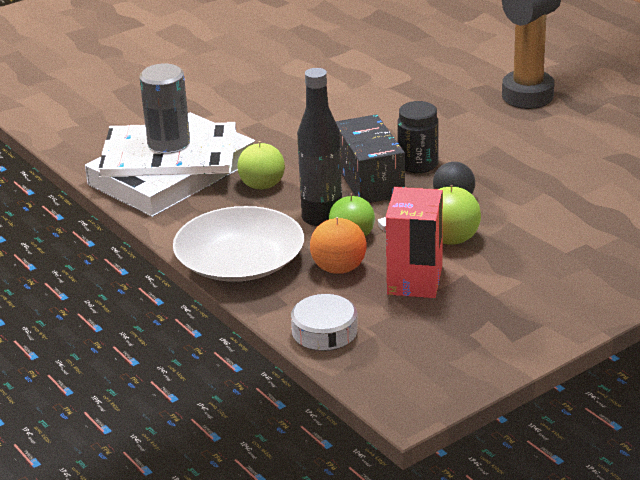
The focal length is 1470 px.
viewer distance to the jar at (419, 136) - 2.20 metres
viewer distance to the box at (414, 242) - 1.92 metres
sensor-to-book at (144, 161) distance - 2.21 metres
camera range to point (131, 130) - 2.29 metres
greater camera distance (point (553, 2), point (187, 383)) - point (187, 383)
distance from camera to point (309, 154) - 2.06 metres
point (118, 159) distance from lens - 2.21 metres
